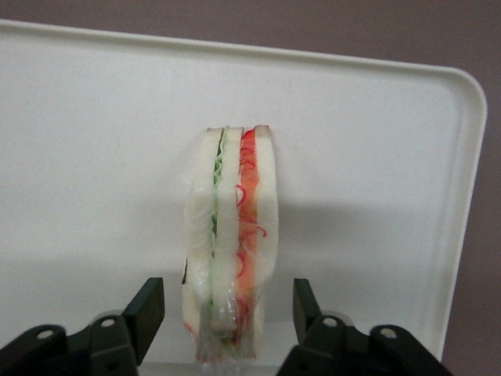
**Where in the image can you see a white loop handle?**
I can't answer that: there isn't a white loop handle in the photo.

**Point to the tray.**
(94, 141)

